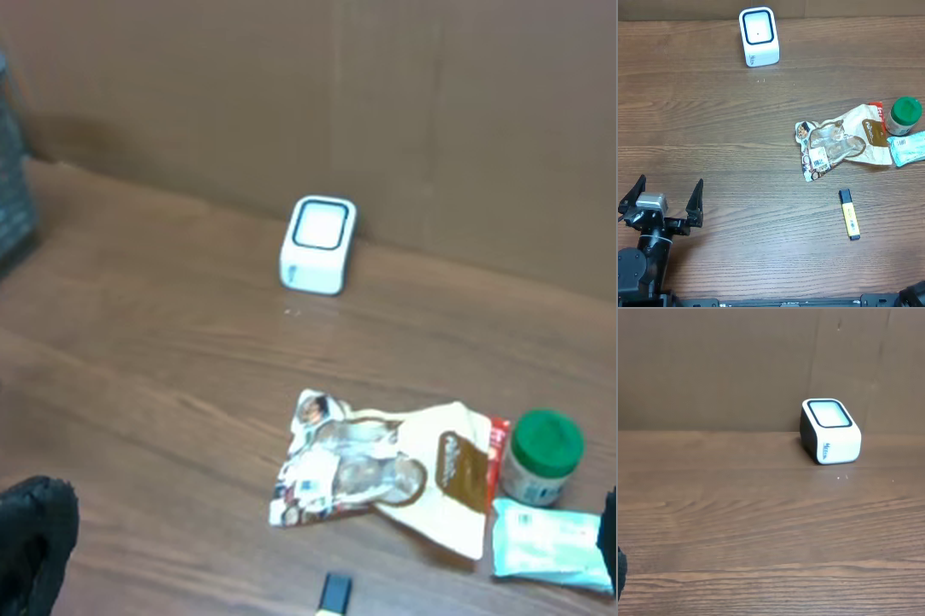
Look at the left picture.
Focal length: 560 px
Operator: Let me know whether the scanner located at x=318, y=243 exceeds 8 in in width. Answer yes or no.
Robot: no
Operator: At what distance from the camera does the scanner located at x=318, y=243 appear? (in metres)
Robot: It's about 0.770 m away.
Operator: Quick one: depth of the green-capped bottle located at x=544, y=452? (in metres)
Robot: 0.508 m, roughly.
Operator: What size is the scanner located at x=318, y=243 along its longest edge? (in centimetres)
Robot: I'd guess 14.1 cm.
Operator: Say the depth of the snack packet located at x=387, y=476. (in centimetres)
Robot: It's 54.3 cm away.
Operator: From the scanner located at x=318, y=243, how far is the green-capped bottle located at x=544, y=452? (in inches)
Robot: It's about 16.0 in.
